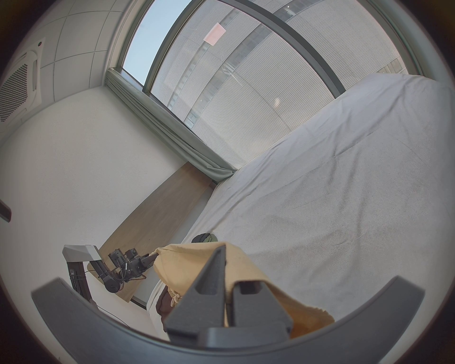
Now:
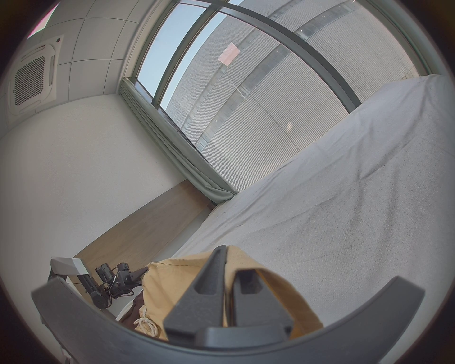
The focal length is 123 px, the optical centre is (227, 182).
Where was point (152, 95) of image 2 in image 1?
[141, 83]
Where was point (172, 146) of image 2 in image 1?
[170, 132]
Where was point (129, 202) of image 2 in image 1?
[138, 190]
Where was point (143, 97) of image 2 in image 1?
[133, 85]
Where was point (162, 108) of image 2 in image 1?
[153, 95]
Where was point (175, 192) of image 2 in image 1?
[179, 175]
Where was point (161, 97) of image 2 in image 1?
[152, 84]
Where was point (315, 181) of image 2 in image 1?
[305, 157]
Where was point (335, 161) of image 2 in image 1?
[319, 142]
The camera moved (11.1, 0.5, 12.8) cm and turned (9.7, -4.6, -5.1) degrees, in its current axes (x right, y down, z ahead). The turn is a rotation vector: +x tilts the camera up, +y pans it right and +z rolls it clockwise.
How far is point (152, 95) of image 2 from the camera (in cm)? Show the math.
Same point in image 1: (141, 83)
Lens distortion: too large to triangulate
Estimated depth ≈ 139.5 cm
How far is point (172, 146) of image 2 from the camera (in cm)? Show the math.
Same point in image 1: (170, 132)
Lens distortion: too large to triangulate
Estimated depth ≈ 127.5 cm
